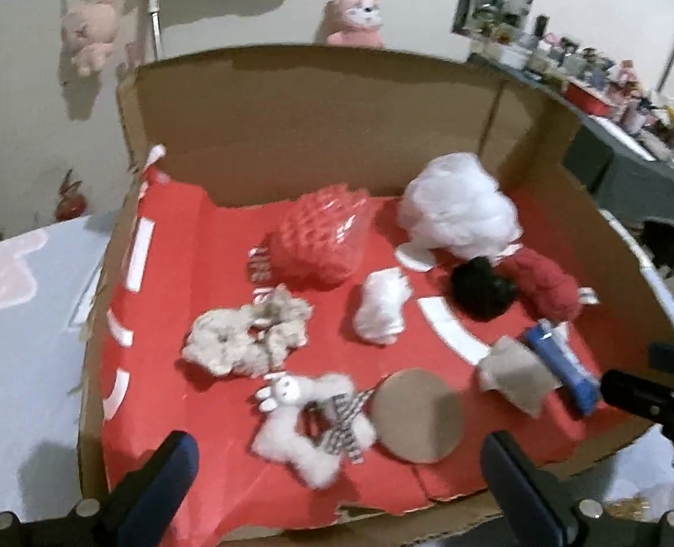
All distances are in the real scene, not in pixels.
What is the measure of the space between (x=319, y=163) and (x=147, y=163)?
0.135 m

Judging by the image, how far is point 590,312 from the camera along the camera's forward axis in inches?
9.63

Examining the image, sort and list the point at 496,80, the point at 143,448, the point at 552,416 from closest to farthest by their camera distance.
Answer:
the point at 143,448, the point at 552,416, the point at 496,80

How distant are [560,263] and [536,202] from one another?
74 millimetres

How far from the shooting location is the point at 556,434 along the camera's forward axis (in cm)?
18.0

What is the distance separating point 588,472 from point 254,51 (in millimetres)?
360

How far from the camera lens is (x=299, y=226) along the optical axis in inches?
8.34

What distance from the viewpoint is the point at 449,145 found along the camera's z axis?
0.290 m

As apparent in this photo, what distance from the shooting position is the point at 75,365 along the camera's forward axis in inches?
7.08

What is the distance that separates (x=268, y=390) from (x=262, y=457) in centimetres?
3.6

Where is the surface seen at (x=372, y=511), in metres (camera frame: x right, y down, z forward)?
(0.017, 0.107, 0.135)

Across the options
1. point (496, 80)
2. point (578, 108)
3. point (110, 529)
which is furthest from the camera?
point (578, 108)

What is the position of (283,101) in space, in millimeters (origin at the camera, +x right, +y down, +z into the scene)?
(-38, -127, 236)

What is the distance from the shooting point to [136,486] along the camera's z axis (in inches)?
2.58

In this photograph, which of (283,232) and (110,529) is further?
(283,232)

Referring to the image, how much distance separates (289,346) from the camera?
0.194 m

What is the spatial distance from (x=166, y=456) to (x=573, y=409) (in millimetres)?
245

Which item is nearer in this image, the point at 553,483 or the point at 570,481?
the point at 553,483

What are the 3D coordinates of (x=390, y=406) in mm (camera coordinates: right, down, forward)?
(29, 70, 177)

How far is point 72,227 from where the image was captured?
26.8cm

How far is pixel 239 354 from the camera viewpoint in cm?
16.2

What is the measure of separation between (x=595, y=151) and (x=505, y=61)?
545 millimetres

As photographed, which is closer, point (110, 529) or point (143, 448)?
point (110, 529)
